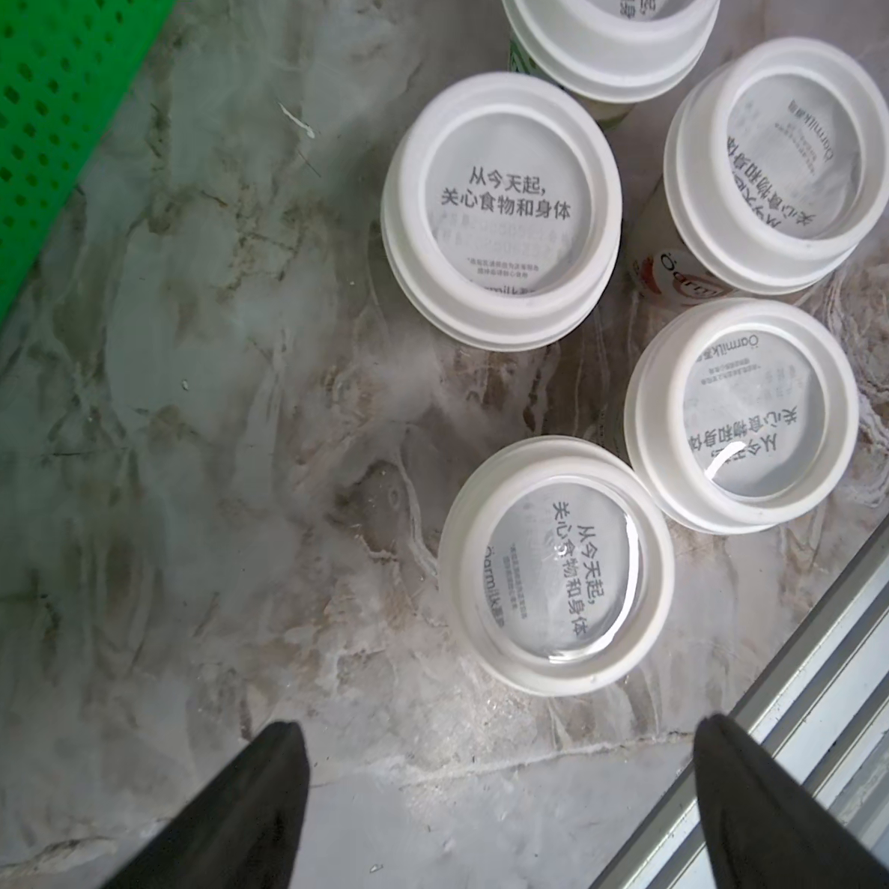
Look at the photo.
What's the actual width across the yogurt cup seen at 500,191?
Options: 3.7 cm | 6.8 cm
6.8 cm
